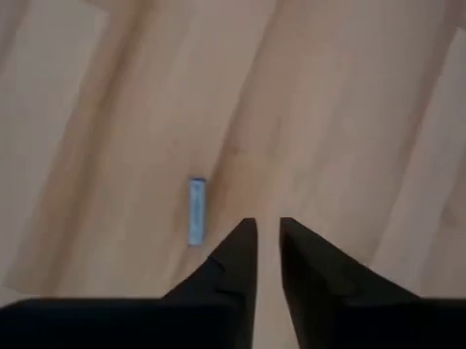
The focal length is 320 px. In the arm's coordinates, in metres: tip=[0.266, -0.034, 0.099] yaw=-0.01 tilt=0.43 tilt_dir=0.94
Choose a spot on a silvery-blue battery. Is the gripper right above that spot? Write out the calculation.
Silvery-blue battery: at (197, 210)
Spot straight below the gripper: (213, 205)
Offset right in the picture ~ -0.011 m
Offset up in the picture ~ -0.003 m
Picture right, in the arm's axes = (cos(yaw), sin(yaw)) = (cos(-0.01), sin(-0.01)) = (1.000, -0.010)
Picture up, in the arm's axes = (-sin(yaw), cos(yaw)) = (0.010, 1.000)
Move = offset right * picture right + offset up * picture up = -0.011 * (1.000, -0.010) + (-0.003) * (0.010, 1.000) = (-0.011, -0.003) m
Target = tip + move = (0.266, -0.034) + (-0.011, -0.003) = (0.255, -0.037) m
Distance to move = sqrt((-0.011)**2 + (-0.003)**2) = 0.011 m
Lined up (within 0.02 m)? 0.011 < 0.02, so yes
